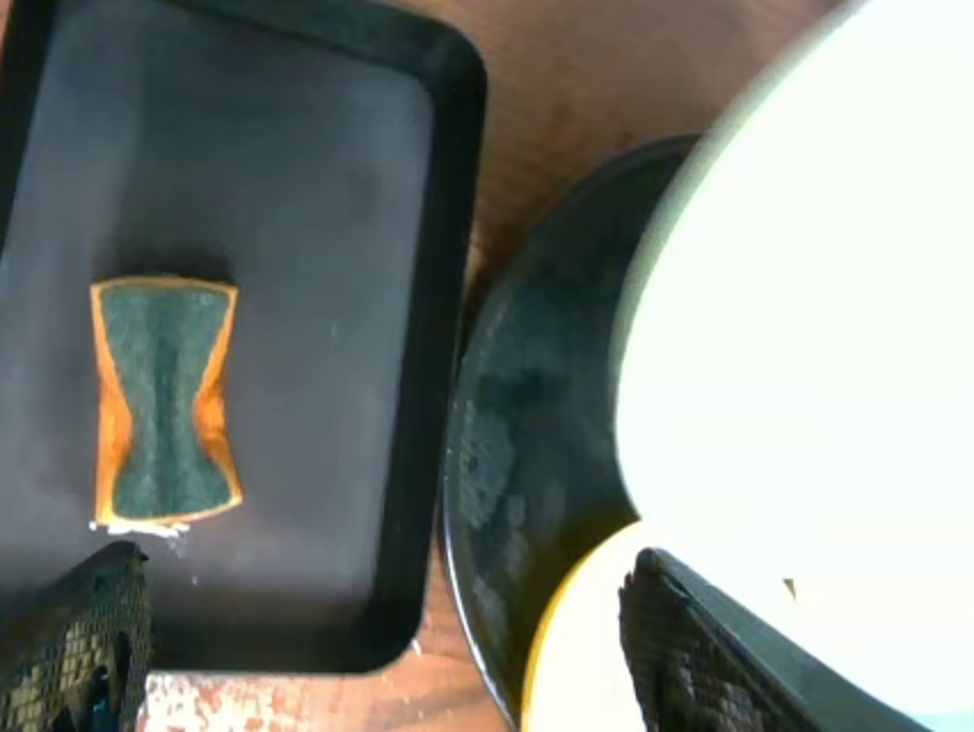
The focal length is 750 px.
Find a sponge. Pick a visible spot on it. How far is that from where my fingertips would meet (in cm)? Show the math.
Where the fingertips would meet: pixel (379, 585), depth ≈ 9.5 cm
Sponge: pixel (165, 403), depth ≈ 27.6 cm
Ahead = object depth − fingertip depth = 27.6 − 9.5 = 18.1 cm
Right of the fingertips ≈ -8.1 cm
Down from the fingertips ≈ -0.3 cm
Distance = √(ahead² + right² + down²) = √(18.1² + (-8.1)² + (-0.3)²) = 19.8 cm
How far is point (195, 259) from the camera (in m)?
0.314
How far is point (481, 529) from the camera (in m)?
0.347
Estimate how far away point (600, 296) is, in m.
0.381
